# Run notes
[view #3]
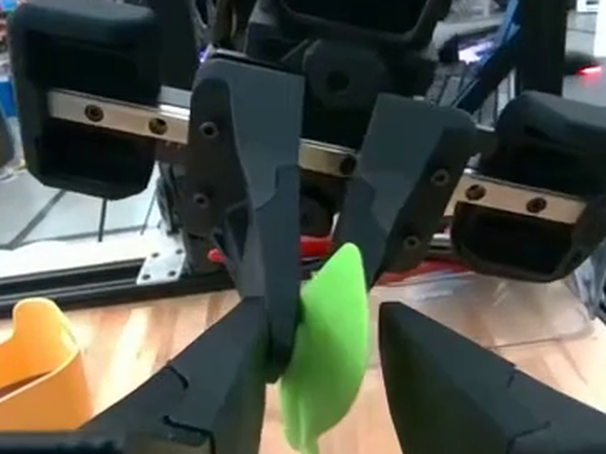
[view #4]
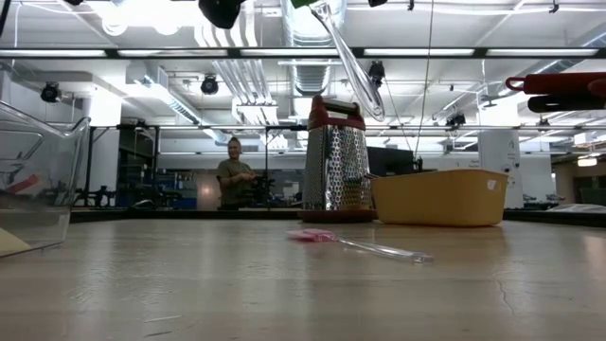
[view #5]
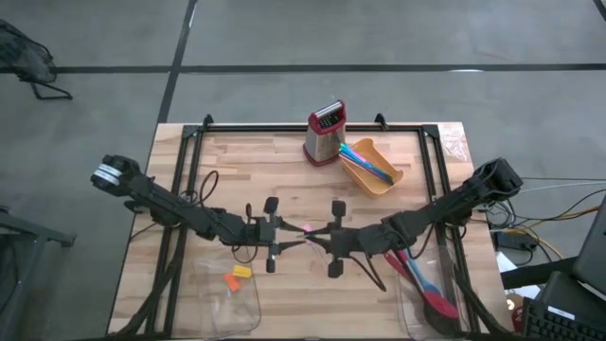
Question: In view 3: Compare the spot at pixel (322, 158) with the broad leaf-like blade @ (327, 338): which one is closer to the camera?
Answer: The broad leaf-like blade @ (327, 338)

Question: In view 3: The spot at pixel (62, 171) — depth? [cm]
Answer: Approx. 17.5cm

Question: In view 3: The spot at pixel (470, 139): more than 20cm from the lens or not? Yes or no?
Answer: No

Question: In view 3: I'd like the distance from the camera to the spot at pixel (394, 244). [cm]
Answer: Approx. 16.2cm

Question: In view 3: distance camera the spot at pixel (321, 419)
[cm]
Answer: Approx. 10.4cm

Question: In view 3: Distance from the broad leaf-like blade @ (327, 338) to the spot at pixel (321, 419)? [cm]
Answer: Approx. 1.6cm

